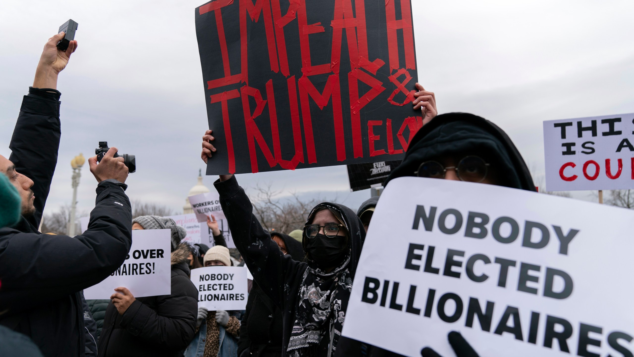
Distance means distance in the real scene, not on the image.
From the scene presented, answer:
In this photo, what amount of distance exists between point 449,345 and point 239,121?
204cm

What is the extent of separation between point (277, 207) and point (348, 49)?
1950 cm

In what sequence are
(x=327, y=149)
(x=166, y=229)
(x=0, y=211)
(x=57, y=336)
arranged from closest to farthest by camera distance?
(x=0, y=211), (x=57, y=336), (x=327, y=149), (x=166, y=229)

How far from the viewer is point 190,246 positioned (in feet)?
18.5

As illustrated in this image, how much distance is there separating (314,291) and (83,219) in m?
3.16

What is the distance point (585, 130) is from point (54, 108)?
14.5 ft

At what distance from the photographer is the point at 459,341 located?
122cm

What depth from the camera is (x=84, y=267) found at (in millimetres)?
2076

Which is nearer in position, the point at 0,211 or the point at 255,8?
the point at 0,211

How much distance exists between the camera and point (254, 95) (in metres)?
2.88

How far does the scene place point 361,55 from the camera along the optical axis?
2664 millimetres

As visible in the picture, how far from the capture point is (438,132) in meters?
1.55

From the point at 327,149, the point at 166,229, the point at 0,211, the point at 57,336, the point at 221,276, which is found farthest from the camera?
the point at 221,276

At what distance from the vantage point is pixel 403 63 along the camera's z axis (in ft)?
8.46

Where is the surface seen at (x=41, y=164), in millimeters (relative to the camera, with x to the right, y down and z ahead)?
(-1489, -73, 2447)

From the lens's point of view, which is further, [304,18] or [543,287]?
[304,18]

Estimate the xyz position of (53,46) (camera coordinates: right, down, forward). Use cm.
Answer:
(-158, -79, 271)

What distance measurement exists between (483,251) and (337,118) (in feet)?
4.99

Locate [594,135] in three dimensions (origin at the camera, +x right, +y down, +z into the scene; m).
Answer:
(2.64, -0.41, 4.32)

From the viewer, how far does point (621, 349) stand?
1.13m

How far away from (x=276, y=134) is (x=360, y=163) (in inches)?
22.3

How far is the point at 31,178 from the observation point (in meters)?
2.41
